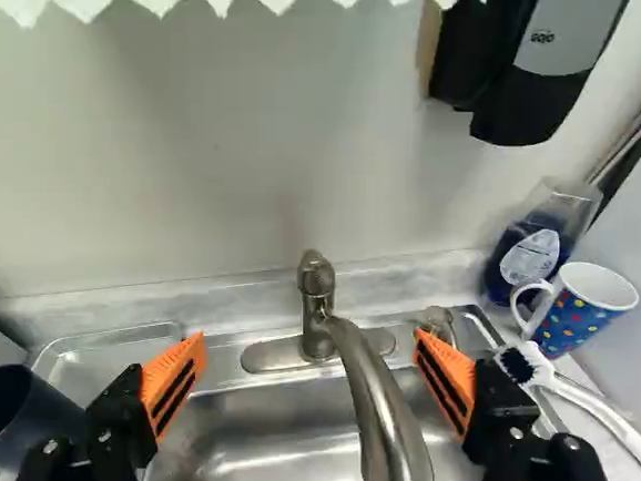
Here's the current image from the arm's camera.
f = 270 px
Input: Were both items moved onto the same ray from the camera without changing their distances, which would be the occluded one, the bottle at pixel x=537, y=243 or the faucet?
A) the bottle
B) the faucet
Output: A)
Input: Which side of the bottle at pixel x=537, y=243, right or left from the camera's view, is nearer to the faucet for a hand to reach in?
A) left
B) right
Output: A)
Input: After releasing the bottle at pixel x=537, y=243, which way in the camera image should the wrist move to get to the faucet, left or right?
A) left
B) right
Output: A)
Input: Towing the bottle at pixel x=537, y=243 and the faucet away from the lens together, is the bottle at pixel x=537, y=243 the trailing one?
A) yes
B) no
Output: B)
